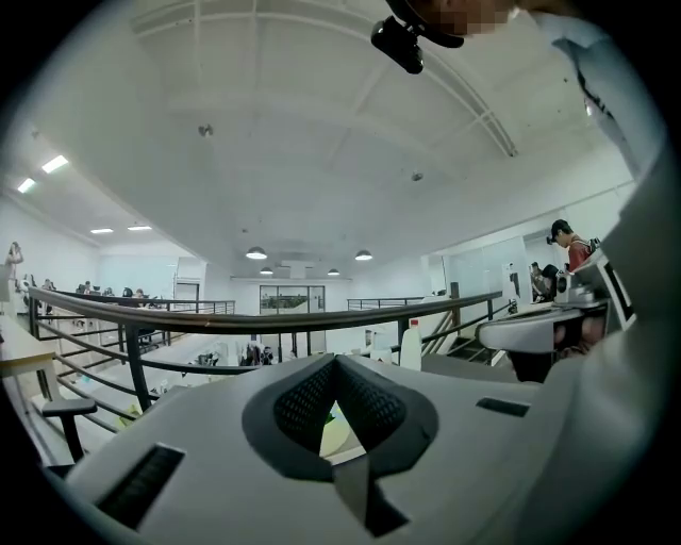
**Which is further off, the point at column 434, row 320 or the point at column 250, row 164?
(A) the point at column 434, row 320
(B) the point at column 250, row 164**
A

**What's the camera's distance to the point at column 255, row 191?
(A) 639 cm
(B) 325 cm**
B

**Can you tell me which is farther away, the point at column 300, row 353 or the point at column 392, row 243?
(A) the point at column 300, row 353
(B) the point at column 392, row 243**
A

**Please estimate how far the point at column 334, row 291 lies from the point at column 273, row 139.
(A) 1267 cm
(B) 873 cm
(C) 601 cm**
C

